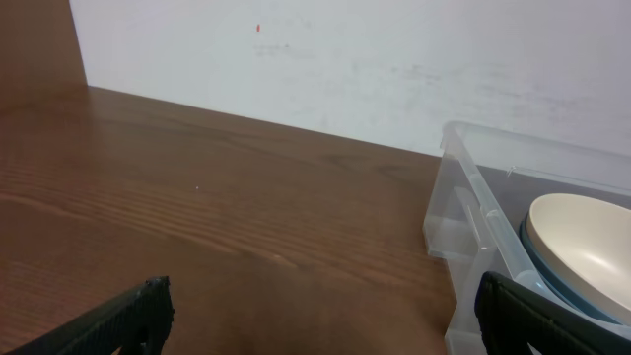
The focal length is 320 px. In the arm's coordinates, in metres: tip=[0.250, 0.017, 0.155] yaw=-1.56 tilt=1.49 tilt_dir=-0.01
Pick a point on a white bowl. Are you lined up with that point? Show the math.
White bowl: at (579, 226)
Spot straight below the gripper: below the picture
Offset right in the picture ~ 0.290 m
Offset up in the picture ~ 0.192 m
Picture right, in the arm's axes = (cos(yaw), sin(yaw)) = (cos(-1.56), sin(-1.56)) = (0.011, -1.000)
Picture up, in the arm's axes = (-sin(yaw), cos(yaw)) = (1.000, 0.011)
Move = offset right * picture right + offset up * picture up = 0.290 * (0.011, -1.000) + 0.192 * (1.000, 0.011) = (0.195, -0.288) m
Goal = tip + move = (0.250, 0.017) + (0.195, -0.288) = (0.445, -0.271) m
Length of the move = sqrt(0.195**2 + (-0.288)**2) = 0.348 m
Lined up (within 0.02 m)? 0.348 >= 0.02, so no
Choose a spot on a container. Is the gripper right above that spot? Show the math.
Container: at (505, 168)
Spot straight below the gripper: below the picture
Offset right in the picture ~ 0.240 m
Offset up in the picture ~ 0.269 m
Picture right, in the arm's axes = (cos(yaw), sin(yaw)) = (cos(-1.56), sin(-1.56)) = (0.011, -1.000)
Picture up, in the arm's axes = (-sin(yaw), cos(yaw)) = (1.000, 0.011)
Move = offset right * picture right + offset up * picture up = 0.240 * (0.011, -1.000) + 0.269 * (1.000, 0.011) = (0.272, -0.237) m
Goal = tip + move = (0.250, 0.017) + (0.272, -0.237) = (0.522, -0.220) m
Length of the move = sqrt(0.272**2 + (-0.237)**2) = 0.361 m
Lined up (within 0.02 m)? 0.361 >= 0.02, so no
